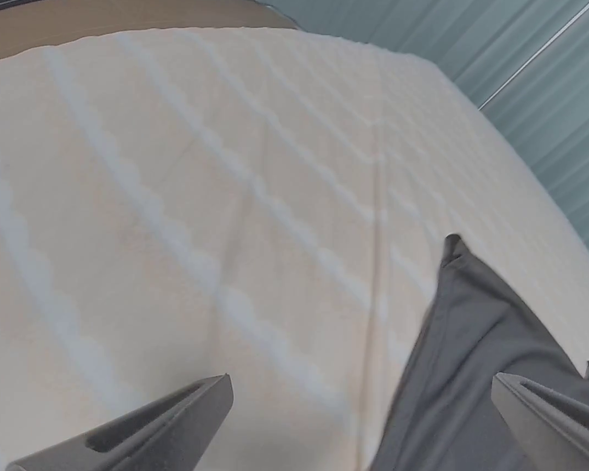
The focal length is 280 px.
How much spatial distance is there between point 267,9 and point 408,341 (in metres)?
2.38

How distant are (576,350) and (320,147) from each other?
57.4cm

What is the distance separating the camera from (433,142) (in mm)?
468

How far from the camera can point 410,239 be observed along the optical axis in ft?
0.91

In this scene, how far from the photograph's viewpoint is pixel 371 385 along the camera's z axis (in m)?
0.17

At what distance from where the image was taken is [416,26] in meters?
1.21

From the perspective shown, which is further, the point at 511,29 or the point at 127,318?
the point at 511,29

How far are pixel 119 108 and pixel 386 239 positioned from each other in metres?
0.26

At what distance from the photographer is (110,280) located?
0.15 metres

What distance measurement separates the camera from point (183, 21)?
4.006 feet

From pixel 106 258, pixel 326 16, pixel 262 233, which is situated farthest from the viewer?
pixel 326 16

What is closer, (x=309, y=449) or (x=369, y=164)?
(x=309, y=449)

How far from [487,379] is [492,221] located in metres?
0.30

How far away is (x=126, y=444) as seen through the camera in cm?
5.1

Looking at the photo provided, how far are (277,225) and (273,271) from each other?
0.130 ft

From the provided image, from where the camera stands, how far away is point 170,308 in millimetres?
154

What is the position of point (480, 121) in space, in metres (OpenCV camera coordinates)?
(0.662, -0.432, 0.854)

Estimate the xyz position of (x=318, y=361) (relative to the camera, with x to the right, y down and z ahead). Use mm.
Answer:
(13, 80, 171)

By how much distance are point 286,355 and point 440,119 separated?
24.96 inches

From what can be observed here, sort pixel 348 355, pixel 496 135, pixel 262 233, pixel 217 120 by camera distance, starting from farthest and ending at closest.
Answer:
pixel 496 135, pixel 217 120, pixel 262 233, pixel 348 355

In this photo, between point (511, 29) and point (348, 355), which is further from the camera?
point (511, 29)

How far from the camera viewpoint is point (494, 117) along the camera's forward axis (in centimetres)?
114.5

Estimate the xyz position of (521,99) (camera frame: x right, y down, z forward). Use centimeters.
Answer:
(107.0, -68.9, 102.2)
